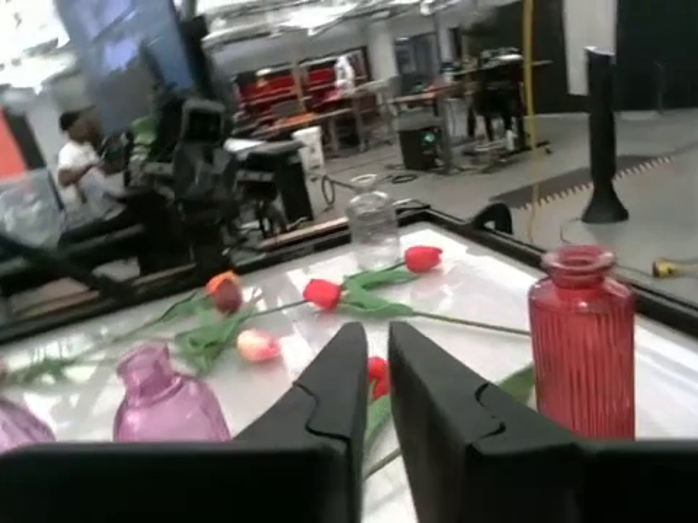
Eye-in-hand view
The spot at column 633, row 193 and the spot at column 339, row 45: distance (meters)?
About 3.20 m, straight-line.
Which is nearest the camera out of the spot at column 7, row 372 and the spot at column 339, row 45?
The spot at column 7, row 372, it seems.
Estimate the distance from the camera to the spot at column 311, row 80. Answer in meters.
It's about 5.04 m away.
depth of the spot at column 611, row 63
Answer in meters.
Around 2.73 m.
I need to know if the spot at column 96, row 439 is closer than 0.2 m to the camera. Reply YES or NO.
NO
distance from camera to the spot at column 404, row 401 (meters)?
The depth is 0.09 m.
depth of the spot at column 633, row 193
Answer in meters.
I'd estimate 3.29 m.
